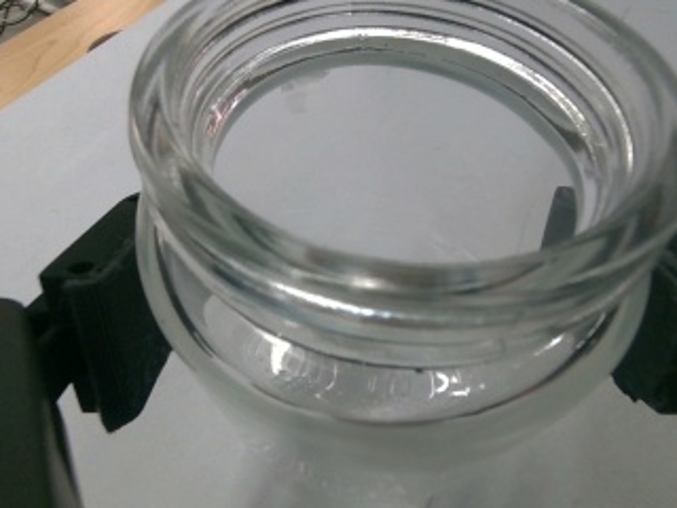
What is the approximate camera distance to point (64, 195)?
23.2 cm

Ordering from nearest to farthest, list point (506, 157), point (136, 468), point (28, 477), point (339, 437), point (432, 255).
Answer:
point (28, 477) < point (339, 437) < point (136, 468) < point (432, 255) < point (506, 157)

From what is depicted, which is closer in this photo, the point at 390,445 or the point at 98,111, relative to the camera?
the point at 390,445

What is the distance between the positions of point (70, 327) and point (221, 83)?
0.09 m

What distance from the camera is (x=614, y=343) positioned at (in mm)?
78

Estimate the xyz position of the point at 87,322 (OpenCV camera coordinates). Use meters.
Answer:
(-0.040, 0.011, 0.074)

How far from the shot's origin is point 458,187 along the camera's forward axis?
0.24 meters

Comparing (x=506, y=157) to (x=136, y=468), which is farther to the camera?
(x=506, y=157)

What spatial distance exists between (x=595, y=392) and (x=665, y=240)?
11.6cm

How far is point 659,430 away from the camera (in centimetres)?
16.3

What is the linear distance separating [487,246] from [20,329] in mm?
191

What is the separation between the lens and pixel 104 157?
0.812 feet

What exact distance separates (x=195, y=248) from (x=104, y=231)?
18 millimetres

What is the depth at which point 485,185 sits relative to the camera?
24.0 centimetres

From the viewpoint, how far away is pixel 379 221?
0.744ft

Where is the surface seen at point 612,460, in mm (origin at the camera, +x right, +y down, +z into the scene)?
(95, 72, 158)

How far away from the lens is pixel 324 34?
0.485 feet
